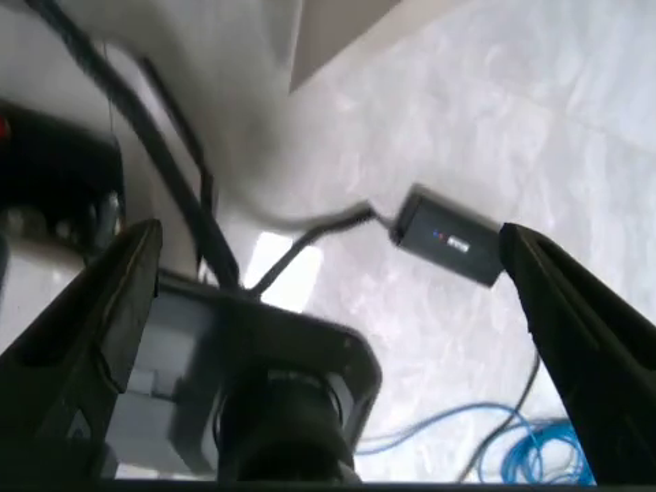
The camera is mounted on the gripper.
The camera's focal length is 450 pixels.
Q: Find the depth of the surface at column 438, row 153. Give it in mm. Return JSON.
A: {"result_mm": 799}
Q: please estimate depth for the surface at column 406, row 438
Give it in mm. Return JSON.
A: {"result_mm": 975}
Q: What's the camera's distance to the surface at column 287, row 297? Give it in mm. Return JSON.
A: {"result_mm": 837}
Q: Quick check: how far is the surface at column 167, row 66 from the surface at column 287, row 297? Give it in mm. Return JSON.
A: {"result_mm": 443}
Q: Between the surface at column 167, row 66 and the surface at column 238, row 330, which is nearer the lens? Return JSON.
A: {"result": "surface at column 238, row 330"}
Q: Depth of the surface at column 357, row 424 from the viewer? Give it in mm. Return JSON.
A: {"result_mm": 339}
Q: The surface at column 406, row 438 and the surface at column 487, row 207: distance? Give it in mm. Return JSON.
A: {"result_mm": 519}
